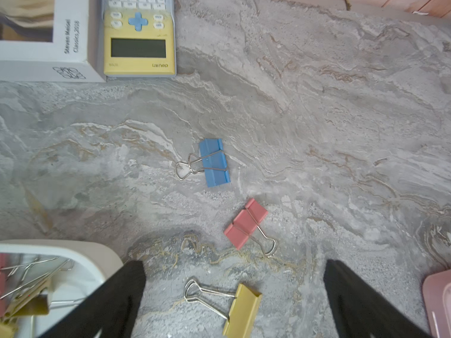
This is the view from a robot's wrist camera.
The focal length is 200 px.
### Relative to my fingertips, how far to the side is the blue binder clip at <212, 156> (cm)? No need to be exact. Format: JSON Use signs: + is right.
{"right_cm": -3}

### From the fingertips, how far forward (along the gripper axis) is the blue binder clip at <212, 156> (cm)? No need to be exact. Format: JSON
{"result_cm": 14}

### Quick check: fingertips to the pink clip at <238, 232>, along the approach axis, how far (cm)? No need to be exact. Format: JSON
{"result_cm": 10}

